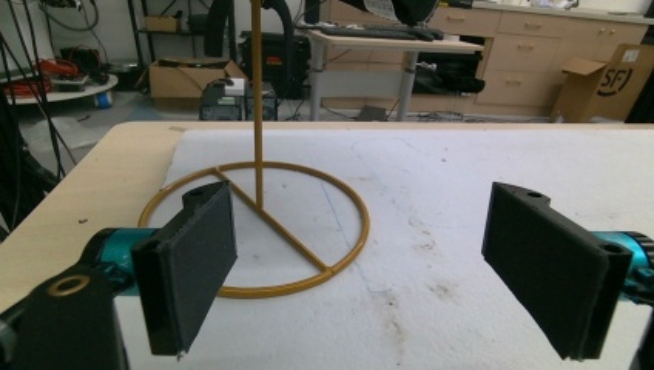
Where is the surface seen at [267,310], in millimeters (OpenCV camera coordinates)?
(-31, 66, 175)

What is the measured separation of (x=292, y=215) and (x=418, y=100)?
109.50 inches

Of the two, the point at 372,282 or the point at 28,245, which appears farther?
the point at 28,245

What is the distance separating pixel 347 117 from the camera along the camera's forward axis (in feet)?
8.488

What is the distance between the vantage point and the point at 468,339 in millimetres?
168

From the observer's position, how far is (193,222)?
7.5 centimetres

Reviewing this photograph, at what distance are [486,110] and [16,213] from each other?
3111mm

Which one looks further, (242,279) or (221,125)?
(221,125)

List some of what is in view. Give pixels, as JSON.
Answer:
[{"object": "gold wire stand", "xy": [258, 184]}]

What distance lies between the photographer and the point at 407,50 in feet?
4.807

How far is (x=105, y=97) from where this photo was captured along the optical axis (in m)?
2.364

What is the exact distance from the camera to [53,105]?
7.579 feet

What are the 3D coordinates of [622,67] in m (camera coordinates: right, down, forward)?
(2.164, -0.865, 2.437)

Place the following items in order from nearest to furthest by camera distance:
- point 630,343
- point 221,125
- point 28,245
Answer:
point 630,343, point 28,245, point 221,125

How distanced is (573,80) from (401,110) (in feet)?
5.597

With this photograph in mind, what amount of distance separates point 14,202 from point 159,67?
1.706 metres

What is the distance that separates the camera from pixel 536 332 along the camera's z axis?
0.175 metres

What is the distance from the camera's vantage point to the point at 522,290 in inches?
3.39
